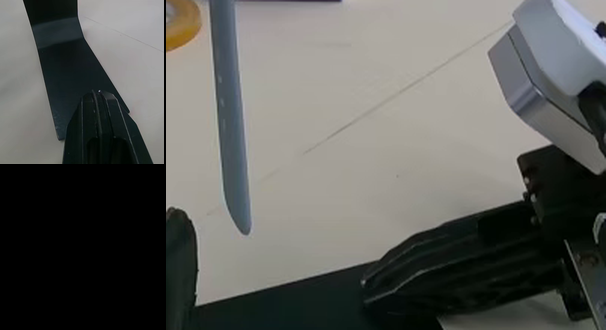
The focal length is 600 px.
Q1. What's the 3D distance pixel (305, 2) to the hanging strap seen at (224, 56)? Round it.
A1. ~15 in

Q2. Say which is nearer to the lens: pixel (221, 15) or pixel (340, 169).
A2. pixel (221, 15)

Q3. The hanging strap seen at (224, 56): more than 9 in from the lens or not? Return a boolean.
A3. false

